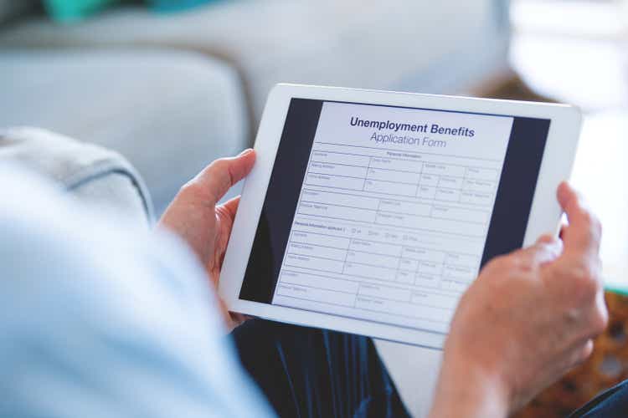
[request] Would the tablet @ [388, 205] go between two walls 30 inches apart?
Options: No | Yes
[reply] Yes
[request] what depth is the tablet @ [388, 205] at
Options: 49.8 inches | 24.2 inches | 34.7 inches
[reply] 34.7 inches
